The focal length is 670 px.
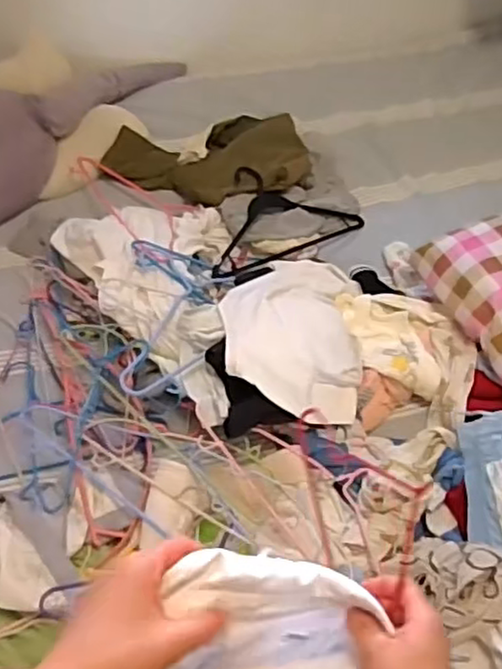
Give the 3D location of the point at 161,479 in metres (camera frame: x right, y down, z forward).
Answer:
(-0.124, 0.202, 0.947)

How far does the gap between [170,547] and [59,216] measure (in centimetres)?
96.0

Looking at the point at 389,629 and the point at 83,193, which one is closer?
the point at 389,629

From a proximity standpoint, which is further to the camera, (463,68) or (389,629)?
(463,68)

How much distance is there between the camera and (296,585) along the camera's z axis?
45.4cm

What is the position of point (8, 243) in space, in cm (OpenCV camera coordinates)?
(-44.1, -16.6, 126.0)

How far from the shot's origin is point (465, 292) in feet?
3.47

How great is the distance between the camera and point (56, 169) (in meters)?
1.30

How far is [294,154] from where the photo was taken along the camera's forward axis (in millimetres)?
1267

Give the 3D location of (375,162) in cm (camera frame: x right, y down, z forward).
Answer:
(26.0, -35.8, 138.1)

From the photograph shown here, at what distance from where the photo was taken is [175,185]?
133.0cm

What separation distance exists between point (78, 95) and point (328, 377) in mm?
776

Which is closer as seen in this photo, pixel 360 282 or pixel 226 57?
pixel 360 282

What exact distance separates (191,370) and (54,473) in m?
0.24

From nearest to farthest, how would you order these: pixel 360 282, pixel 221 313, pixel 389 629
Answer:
pixel 389 629 → pixel 221 313 → pixel 360 282

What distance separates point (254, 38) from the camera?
1.54m

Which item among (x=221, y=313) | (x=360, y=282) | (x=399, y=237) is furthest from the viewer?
(x=399, y=237)

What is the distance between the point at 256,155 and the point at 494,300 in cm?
51.7

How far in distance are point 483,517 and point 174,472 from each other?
0.44 meters

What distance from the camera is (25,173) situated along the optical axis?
1268 millimetres

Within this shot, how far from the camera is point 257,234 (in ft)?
4.01

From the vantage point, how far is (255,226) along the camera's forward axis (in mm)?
1230

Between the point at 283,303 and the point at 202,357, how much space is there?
0.15m
